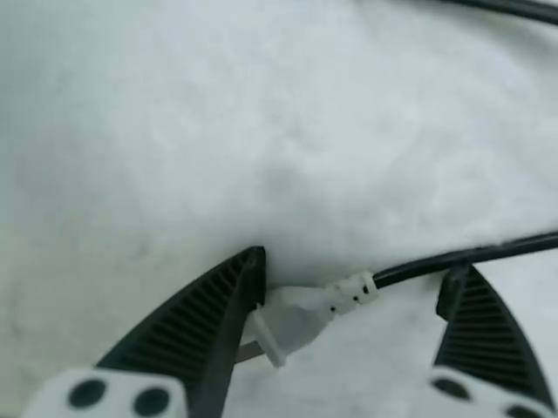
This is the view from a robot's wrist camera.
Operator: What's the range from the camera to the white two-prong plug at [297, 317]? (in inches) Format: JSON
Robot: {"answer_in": 5.2}
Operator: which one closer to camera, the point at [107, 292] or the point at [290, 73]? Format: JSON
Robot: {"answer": "point at [290, 73]"}
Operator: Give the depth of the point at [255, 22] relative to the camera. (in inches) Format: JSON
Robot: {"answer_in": 3.5}
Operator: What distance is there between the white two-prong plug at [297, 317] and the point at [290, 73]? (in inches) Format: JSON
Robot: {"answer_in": 3.1}
